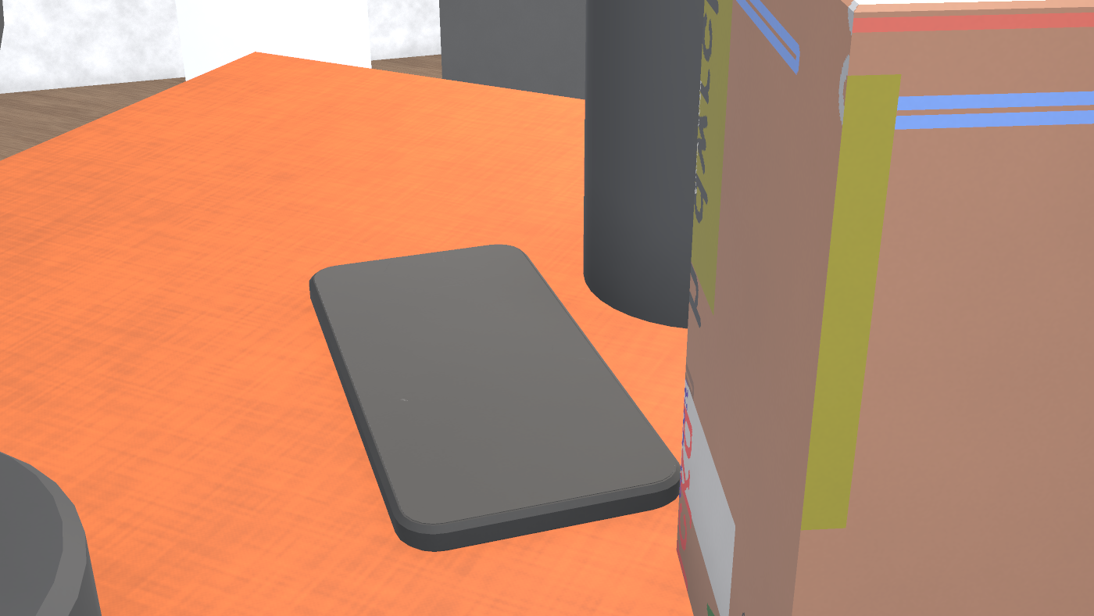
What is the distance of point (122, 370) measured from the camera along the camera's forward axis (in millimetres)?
411

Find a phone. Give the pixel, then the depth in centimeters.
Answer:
[484,399], 37.8 centimeters

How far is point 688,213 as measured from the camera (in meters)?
0.415

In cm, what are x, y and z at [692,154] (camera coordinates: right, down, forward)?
(4.5, -4.7, 40.6)

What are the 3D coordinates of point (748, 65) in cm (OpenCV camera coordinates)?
(3.5, -4.2, 22.9)

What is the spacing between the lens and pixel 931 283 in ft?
0.614

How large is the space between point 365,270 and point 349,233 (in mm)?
52

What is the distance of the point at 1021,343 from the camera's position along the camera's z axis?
0.193 meters

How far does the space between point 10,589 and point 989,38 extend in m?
0.208

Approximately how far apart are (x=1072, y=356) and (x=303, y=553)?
0.656 ft

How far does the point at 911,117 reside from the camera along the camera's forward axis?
0.576 ft

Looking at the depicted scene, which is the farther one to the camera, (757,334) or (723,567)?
(723,567)

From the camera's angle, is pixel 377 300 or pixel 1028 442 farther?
pixel 377 300

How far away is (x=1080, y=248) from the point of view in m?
0.187

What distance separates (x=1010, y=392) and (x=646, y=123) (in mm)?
226

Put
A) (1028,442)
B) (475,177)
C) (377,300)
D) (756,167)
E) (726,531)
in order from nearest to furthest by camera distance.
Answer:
(1028,442) < (756,167) < (726,531) < (377,300) < (475,177)

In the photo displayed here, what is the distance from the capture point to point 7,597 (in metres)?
0.261

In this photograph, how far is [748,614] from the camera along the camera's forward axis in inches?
9.68
